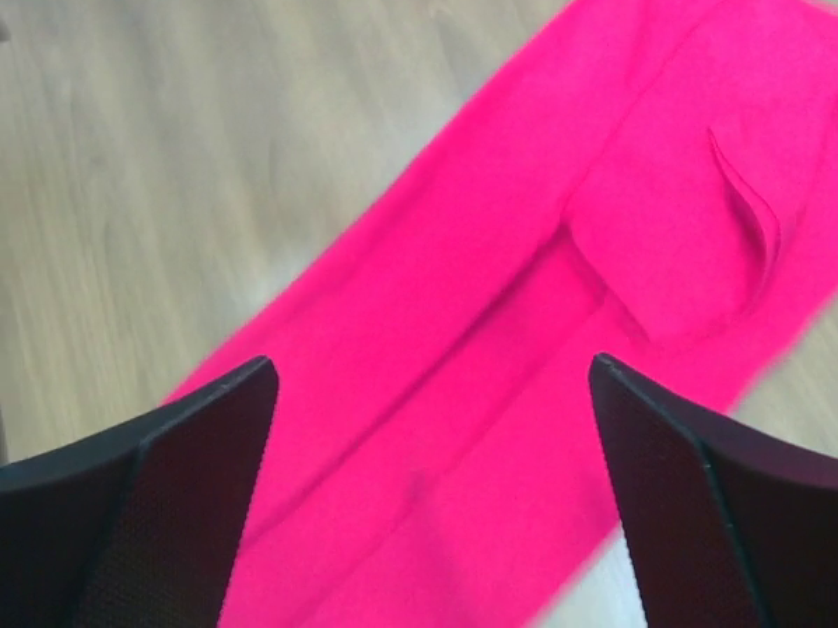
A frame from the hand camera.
In this wrist-cam shot, is the cloth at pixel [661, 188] on the left or the right side of the fingers?
Answer: right
Advance the TCP 35 centimetres along its approach direction: would it remain short of the cloth?
Answer: no
